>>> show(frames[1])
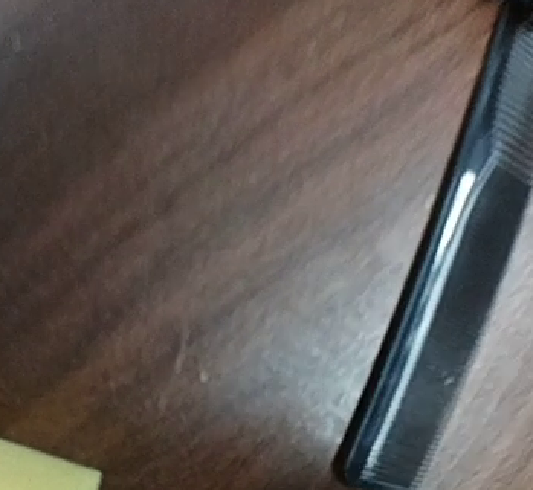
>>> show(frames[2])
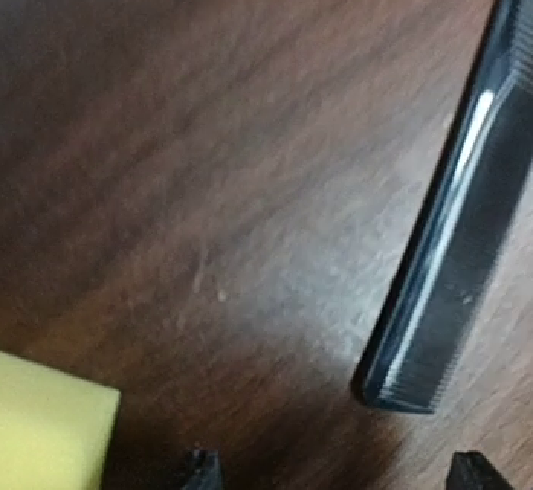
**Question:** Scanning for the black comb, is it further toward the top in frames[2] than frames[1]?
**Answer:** Yes

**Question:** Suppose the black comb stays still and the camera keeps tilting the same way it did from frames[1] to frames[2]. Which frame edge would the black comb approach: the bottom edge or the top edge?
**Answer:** The top edge

